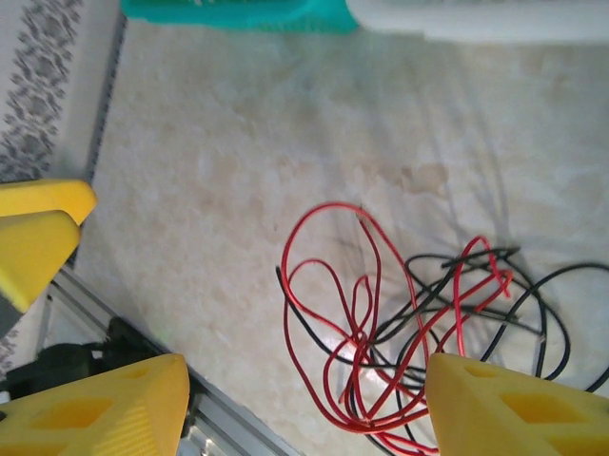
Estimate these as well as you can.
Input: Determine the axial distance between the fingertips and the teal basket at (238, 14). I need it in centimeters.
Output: 25.6 cm or so.
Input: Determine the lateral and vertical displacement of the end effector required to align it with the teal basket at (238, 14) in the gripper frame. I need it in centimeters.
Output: It's 5.0 cm left and 9.9 cm up.
